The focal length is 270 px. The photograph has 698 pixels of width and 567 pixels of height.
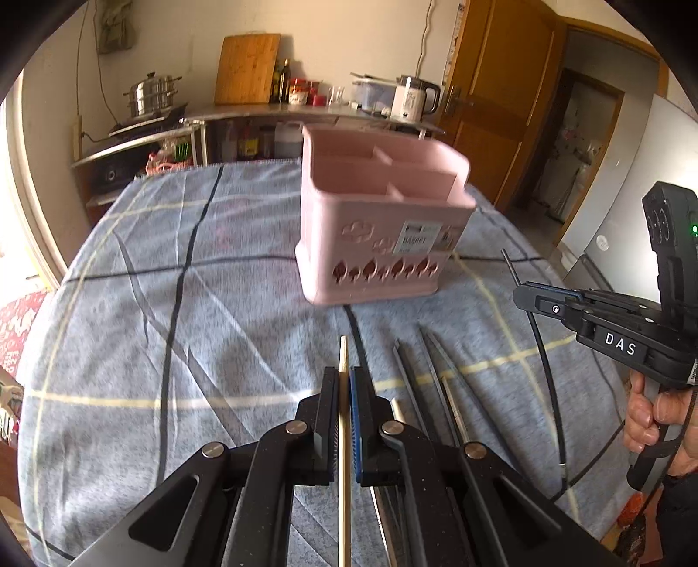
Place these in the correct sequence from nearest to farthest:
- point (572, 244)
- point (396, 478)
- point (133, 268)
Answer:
point (396, 478) < point (133, 268) < point (572, 244)

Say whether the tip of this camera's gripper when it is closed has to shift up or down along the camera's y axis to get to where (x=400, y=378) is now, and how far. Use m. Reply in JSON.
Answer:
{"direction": "down", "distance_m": 0.024}

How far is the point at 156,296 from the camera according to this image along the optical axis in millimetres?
219

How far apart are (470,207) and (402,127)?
147.4 cm

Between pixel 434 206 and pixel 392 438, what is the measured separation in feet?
0.58

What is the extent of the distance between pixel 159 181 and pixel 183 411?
0.45 m

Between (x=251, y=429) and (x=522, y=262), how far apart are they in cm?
42.9

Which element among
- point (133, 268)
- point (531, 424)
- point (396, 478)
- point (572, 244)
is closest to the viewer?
point (396, 478)

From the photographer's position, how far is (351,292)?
0.828 ft

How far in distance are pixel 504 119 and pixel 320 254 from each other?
1660 millimetres

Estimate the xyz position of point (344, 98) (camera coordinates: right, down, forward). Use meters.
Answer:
(-0.006, -1.170, 1.184)

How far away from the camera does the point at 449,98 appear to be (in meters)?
0.99

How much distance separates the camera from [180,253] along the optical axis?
0.26 metres

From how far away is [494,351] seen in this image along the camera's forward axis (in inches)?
9.37

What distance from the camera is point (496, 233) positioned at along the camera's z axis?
406 millimetres

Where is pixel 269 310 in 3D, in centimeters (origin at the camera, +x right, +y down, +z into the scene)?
(-6.7, 0.4, 23.1)

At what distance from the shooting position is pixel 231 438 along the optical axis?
6.16 inches

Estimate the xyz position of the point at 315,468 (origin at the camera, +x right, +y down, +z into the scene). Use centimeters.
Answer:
(-0.9, 4.7, 6.7)

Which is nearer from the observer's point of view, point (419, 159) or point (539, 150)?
point (419, 159)

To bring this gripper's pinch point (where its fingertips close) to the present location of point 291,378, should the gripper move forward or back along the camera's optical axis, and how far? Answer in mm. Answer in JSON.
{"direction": "forward", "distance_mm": 64}

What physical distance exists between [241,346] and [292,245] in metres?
0.14

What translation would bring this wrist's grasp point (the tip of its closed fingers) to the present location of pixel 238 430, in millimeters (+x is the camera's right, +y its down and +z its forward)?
(-74, 52, 31)

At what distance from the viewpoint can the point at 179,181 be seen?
0.38 meters

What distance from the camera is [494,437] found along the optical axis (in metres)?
0.18

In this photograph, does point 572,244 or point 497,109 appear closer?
point 497,109

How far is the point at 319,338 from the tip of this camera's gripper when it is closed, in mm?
93

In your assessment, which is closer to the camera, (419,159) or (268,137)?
(419,159)
